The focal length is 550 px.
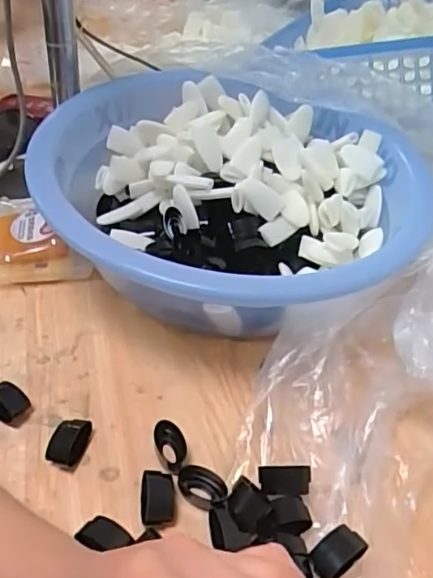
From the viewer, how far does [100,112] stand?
551mm

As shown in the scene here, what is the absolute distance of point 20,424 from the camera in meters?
0.40

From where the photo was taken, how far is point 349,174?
529mm

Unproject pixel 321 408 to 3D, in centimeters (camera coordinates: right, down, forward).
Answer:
(7.8, 8.8, 41.2)

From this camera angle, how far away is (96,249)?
378 millimetres

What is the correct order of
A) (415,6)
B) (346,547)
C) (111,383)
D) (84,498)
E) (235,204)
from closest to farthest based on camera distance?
(346,547)
(84,498)
(111,383)
(235,204)
(415,6)

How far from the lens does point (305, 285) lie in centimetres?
35.8

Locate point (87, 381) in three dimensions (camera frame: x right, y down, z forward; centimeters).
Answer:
(-9.9, 7.0, 43.0)

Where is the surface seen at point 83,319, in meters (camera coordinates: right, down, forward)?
(-0.115, 0.026, 0.481)

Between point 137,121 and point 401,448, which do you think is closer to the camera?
point 401,448

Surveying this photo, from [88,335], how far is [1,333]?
0.231 ft

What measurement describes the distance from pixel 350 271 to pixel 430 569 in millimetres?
189

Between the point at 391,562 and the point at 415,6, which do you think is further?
the point at 415,6

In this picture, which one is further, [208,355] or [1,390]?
[208,355]

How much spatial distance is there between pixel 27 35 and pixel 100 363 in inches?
27.64

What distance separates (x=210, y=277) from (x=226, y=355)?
0.12 meters

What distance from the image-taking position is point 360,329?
1.441ft

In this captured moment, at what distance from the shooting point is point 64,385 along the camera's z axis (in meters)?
0.43

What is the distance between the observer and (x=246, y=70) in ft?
1.88

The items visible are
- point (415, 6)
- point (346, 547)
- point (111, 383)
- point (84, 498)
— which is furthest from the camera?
point (415, 6)

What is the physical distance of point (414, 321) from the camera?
40.5 centimetres

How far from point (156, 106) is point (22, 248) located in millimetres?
210

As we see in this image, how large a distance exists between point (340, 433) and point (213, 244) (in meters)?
0.21
